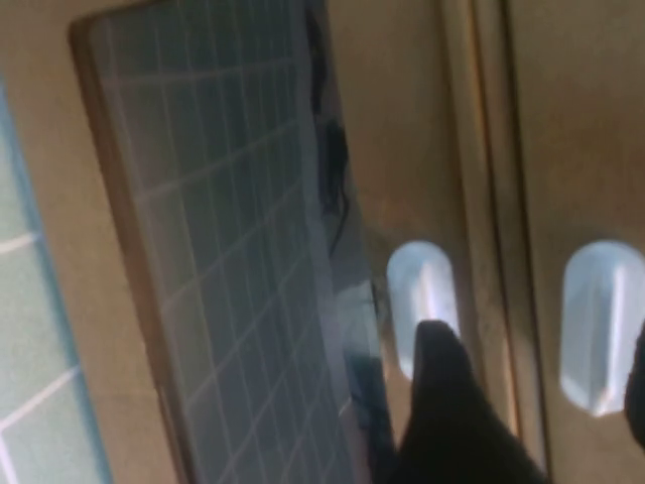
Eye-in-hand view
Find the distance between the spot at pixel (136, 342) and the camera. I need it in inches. ~7.7 in
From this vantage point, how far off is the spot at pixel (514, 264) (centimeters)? ~14.4 cm
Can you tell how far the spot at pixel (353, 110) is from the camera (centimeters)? ~14.9 cm
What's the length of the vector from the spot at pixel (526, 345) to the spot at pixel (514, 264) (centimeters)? ~2.1 cm
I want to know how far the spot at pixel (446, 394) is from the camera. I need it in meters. ~0.085 m
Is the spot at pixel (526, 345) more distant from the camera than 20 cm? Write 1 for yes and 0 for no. 0
